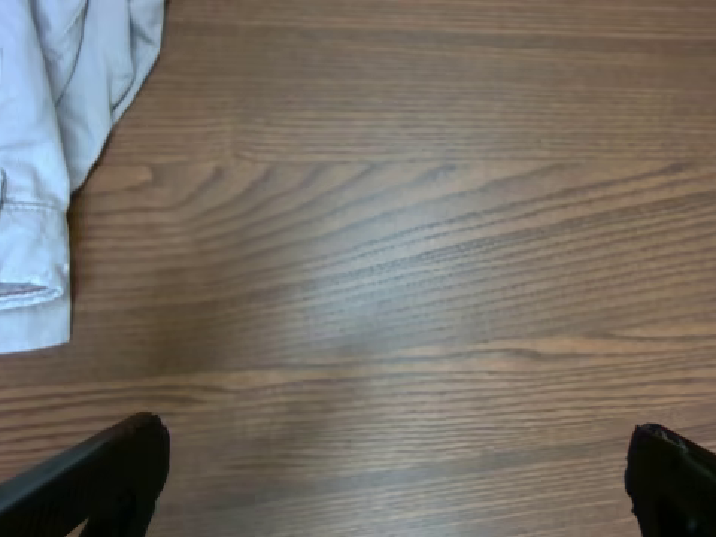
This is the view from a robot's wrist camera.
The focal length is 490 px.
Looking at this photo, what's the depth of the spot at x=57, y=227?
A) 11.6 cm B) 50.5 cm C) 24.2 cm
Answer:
C) 24.2 cm
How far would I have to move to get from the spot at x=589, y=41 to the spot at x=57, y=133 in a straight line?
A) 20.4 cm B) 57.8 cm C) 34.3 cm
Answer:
C) 34.3 cm
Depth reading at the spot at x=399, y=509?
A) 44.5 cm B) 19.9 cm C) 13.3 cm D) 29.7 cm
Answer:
D) 29.7 cm
